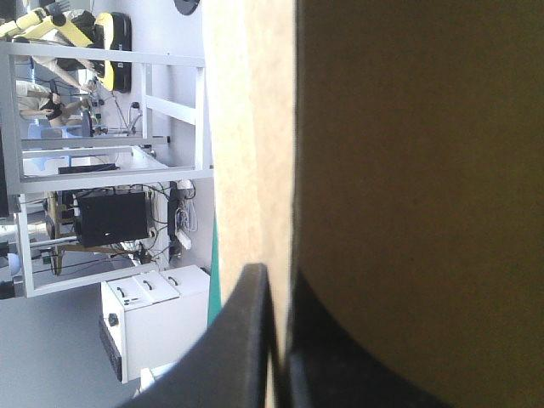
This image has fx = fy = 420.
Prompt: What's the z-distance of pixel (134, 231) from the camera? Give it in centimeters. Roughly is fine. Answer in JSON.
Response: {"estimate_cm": 292}

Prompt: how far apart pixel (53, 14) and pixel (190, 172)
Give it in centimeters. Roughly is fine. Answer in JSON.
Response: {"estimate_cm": 207}

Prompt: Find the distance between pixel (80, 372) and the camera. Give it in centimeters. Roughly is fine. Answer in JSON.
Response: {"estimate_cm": 278}

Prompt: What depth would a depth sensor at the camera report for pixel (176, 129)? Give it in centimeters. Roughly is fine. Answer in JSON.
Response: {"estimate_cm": 295}

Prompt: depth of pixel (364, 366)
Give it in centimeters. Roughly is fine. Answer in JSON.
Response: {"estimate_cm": 7}

